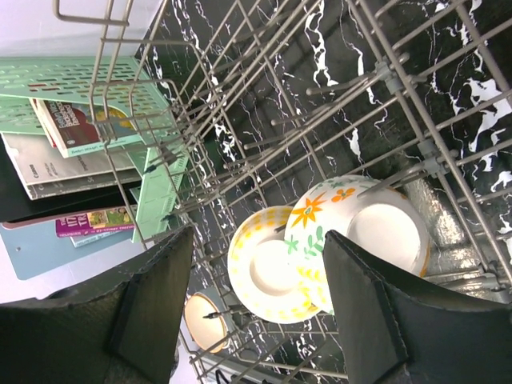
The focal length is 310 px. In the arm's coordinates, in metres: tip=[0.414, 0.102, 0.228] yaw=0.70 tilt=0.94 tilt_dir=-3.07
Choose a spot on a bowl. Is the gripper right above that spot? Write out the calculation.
Bowl: pixel (267, 283)
Spot straight below the gripper: (433, 155)
Error right in the image: about -0.070 m
Error up in the image: about -0.107 m
Image right, in the arm's axes = (cos(yaw), sin(yaw)) = (cos(0.70), sin(0.70)) = (0.765, 0.644)
Image up, in the arm's axes = (-sin(yaw), cos(yaw)) = (-0.644, 0.765)
Move = error right * image right + error up * image up = -0.070 * (0.765, 0.644) + (-0.107) * (-0.644, 0.765) = (0.015, -0.127) m
New position = tip + move = (0.414, 0.102) + (0.015, -0.127) = (0.429, -0.025) m
Length of the move = sqrt(0.015^2 + (-0.127)^2) = 0.128 m
Lined up (within 0.02 m)? 0.128 >= 0.02, so no
